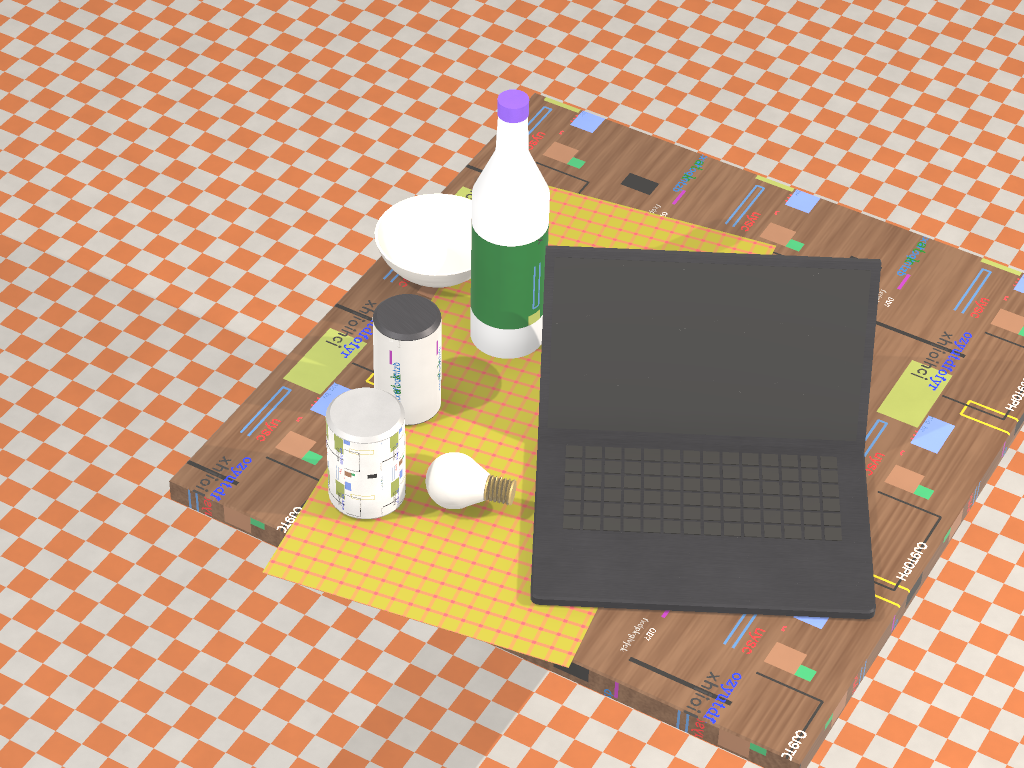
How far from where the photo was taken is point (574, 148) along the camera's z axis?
300.4 centimetres

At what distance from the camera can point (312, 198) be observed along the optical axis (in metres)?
3.90

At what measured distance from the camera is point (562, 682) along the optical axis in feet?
10.68

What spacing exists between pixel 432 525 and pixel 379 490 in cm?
6.5

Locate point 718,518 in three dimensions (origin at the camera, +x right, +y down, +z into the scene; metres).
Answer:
(0.196, 0.128, 2.583)

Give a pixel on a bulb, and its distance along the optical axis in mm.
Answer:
(465, 483), 2568 mm

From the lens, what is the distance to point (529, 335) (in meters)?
2.74

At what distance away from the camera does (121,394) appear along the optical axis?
359.8 cm

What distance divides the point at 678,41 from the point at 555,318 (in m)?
1.65

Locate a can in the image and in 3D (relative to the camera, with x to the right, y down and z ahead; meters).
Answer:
[366, 453], at (-0.135, 0.064, 2.524)

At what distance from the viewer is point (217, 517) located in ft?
8.60

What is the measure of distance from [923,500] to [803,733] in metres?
0.32

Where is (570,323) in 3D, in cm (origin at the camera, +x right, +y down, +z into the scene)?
(5.6, -5.8, 261.4)

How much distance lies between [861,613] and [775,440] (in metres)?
0.23

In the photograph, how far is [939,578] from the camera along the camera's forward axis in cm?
339.0

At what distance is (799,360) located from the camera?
2621 mm

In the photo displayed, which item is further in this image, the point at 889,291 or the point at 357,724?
the point at 357,724

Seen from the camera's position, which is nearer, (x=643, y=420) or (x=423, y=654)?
(x=643, y=420)
